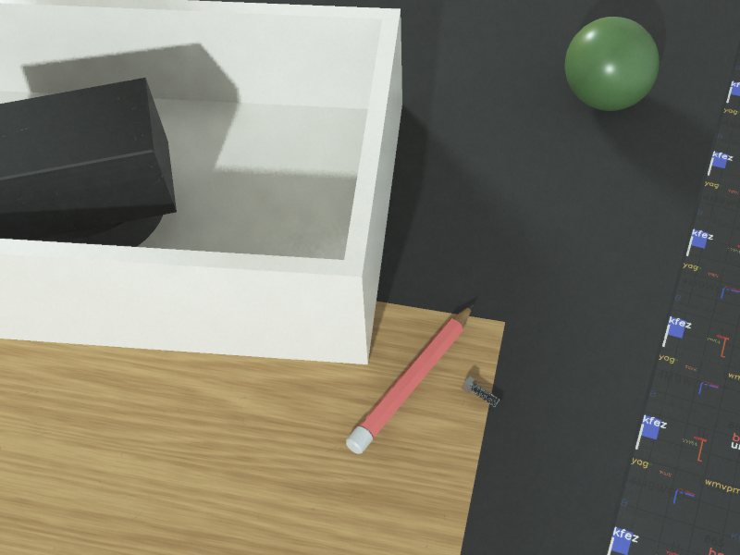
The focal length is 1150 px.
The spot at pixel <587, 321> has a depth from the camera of 62.0 cm.
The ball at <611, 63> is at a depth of 67.7 cm.
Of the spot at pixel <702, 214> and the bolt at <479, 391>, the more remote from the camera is the spot at pixel <702, 214>.
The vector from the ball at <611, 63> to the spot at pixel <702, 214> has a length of 110.0 cm.
